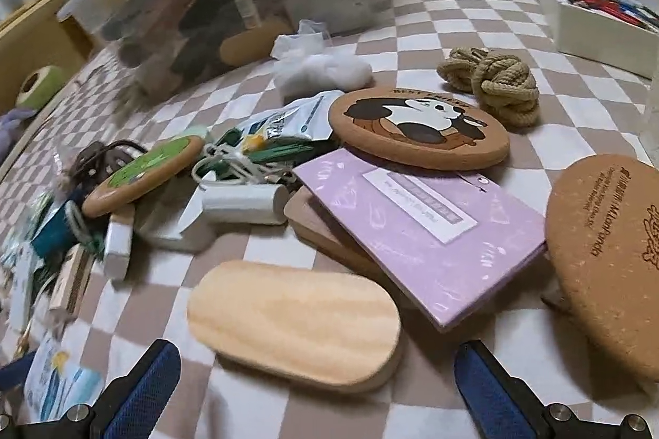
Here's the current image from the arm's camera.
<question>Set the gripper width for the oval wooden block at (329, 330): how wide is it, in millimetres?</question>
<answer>Roughly 40 millimetres.</answer>
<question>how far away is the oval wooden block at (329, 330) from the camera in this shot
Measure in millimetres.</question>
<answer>Roughly 106 millimetres.</answer>
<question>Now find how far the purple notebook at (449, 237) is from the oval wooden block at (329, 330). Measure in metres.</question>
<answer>Roughly 0.051 metres.</answer>
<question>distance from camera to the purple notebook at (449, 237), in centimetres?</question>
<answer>Roughly 10.3 centimetres.</answer>
